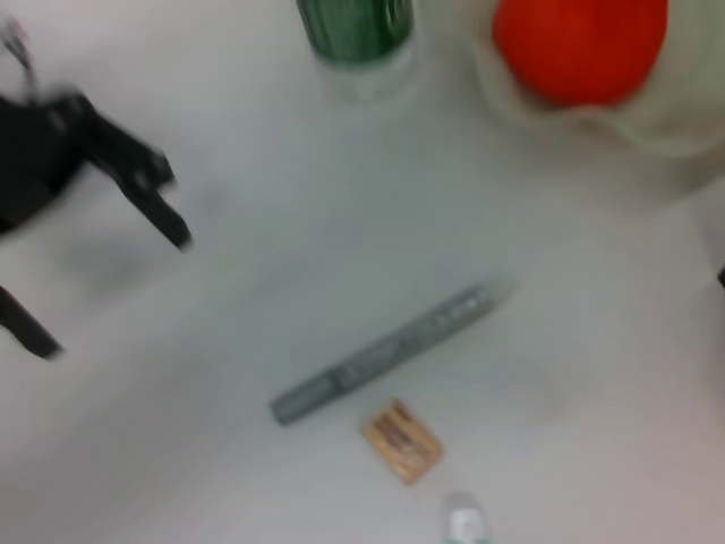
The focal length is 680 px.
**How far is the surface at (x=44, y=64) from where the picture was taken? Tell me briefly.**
Roughly 0.416m.

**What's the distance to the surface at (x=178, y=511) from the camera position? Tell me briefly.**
Roughly 0.307m from the viewpoint.

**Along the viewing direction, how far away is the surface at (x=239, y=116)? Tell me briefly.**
Roughly 0.384m.

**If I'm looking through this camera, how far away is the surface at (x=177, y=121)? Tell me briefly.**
Looks like 0.388m.

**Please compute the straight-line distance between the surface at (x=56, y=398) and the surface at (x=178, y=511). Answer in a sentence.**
I'd say 0.085m.

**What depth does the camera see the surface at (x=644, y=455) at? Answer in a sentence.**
Its depth is about 0.293m.

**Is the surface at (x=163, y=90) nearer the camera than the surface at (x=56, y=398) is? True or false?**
False.

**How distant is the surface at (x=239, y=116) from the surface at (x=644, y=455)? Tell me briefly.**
About 0.267m.

